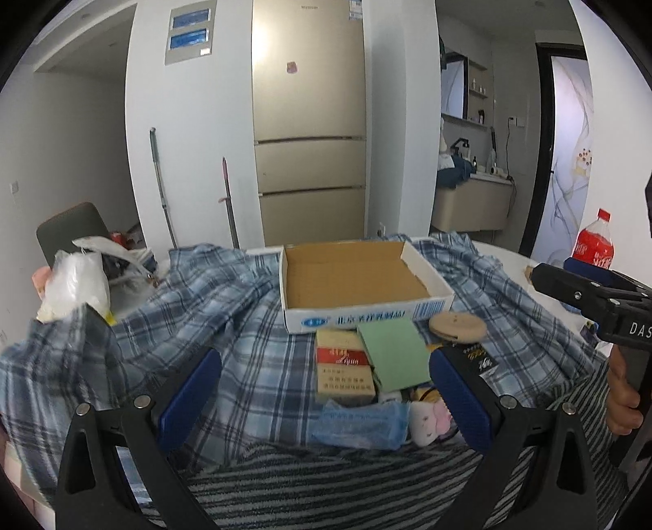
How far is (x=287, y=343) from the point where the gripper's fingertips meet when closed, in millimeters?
188

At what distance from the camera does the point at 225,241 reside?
65.63 inches

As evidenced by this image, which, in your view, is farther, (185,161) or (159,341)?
(185,161)

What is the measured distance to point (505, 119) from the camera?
1418mm

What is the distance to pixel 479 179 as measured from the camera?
132.4cm

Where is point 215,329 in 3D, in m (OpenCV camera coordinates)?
(-0.139, 0.068, 0.289)

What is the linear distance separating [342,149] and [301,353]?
1.03 metres

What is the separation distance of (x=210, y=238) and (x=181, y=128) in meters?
0.81

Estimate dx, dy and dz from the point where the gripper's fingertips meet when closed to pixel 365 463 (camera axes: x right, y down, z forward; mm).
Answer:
(31, 111, 22)

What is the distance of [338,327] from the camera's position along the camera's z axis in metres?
0.32

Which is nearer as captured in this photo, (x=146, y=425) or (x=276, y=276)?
(x=146, y=425)

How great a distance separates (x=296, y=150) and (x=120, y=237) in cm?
248.2

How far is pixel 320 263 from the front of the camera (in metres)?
0.47

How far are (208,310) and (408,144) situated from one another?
1301 mm

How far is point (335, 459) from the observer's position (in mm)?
154

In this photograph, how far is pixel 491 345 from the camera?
281 mm

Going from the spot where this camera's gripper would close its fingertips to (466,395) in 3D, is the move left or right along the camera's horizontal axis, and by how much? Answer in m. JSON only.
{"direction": "right", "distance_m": 0.051}

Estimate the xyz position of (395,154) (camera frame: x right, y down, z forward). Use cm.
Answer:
(40.5, -70.2, 130.0)

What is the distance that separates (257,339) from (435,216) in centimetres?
154.8

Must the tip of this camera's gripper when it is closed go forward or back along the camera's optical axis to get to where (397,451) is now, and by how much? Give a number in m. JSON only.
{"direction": "forward", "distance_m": 0.038}

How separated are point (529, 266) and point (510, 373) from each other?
33.9 cm

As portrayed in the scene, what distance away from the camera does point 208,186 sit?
4.739 ft

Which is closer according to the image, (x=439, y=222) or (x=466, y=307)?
(x=466, y=307)

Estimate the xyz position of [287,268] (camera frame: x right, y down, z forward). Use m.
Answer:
(-0.068, -0.012, 0.442)

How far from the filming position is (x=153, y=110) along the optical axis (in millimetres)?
1063

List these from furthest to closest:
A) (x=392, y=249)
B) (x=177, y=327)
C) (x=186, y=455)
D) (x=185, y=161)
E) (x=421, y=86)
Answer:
1. (x=185, y=161)
2. (x=421, y=86)
3. (x=392, y=249)
4. (x=177, y=327)
5. (x=186, y=455)

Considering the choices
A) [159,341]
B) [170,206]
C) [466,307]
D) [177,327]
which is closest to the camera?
[159,341]
